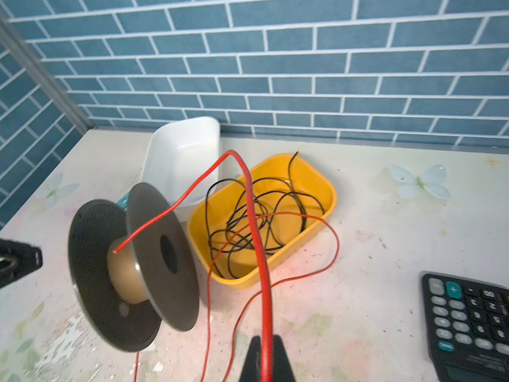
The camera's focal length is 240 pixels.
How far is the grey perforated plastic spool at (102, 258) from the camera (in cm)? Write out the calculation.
True size ≈ 17.4 cm
Edge pixels: (84, 204), (133, 351)
Apparent size = √((133 - 84)² + (351 - 204)²) = 155 px
Depth = focal length × true size / apparent size = 240 × 17.4 / 155 = 26.9 cm
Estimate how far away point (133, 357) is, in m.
0.370
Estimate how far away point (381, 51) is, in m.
0.421
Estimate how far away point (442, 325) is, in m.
0.316
